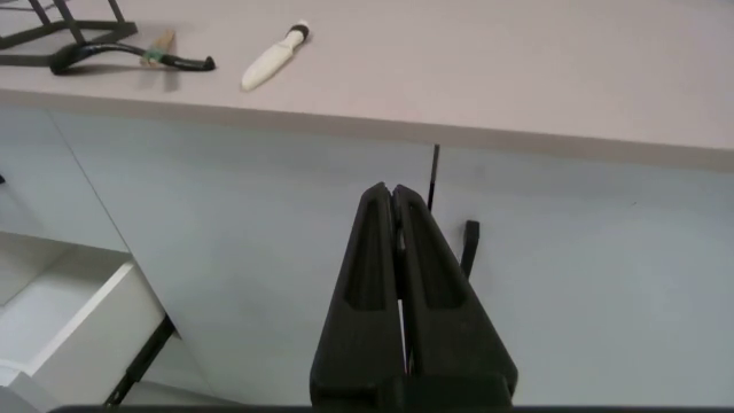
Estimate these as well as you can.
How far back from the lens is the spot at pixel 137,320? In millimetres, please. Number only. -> 562
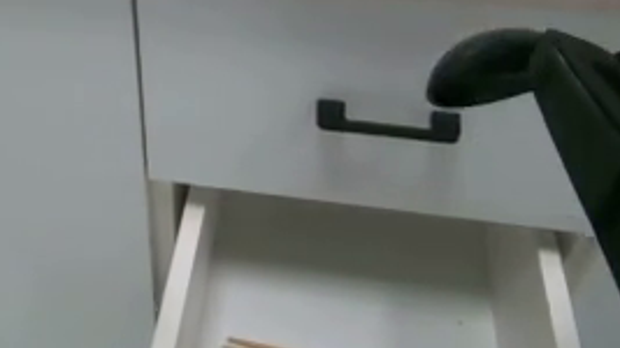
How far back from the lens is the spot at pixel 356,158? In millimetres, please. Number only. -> 605
